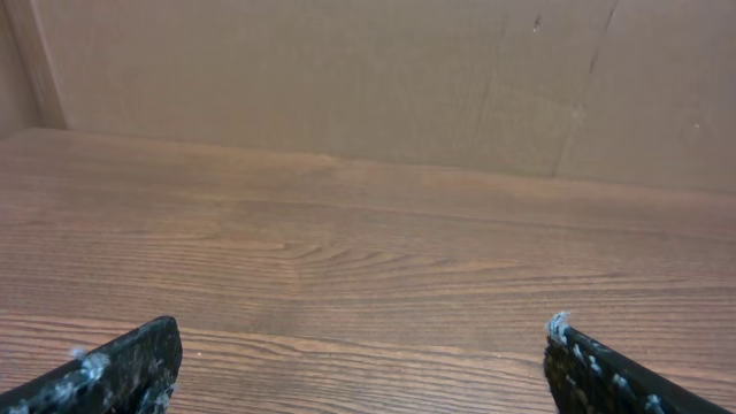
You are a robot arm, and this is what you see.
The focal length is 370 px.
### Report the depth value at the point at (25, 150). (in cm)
53.8 cm

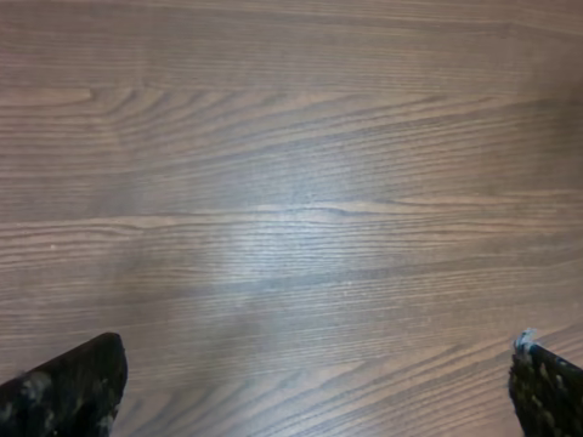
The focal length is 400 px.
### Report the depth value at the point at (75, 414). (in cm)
8.2 cm

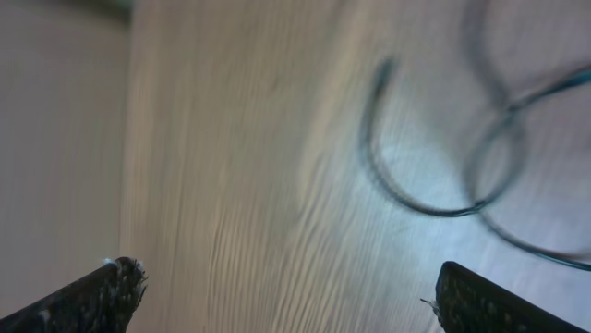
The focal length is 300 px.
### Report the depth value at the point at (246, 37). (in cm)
36.6 cm

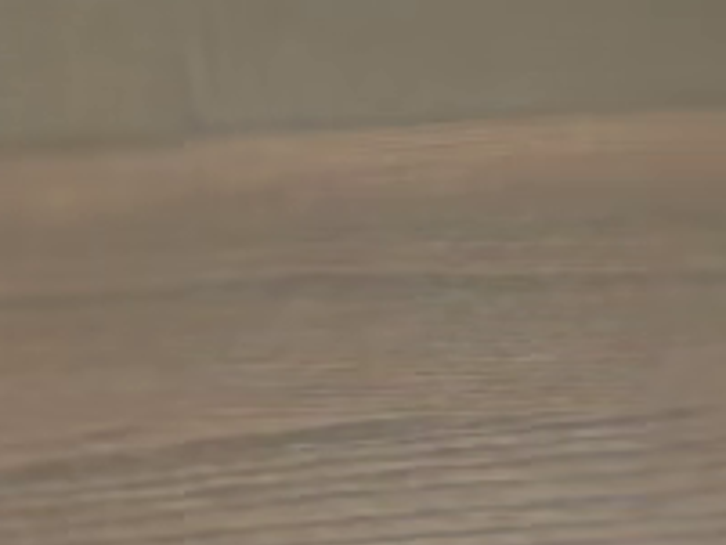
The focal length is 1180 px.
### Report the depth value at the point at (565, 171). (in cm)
56.9 cm

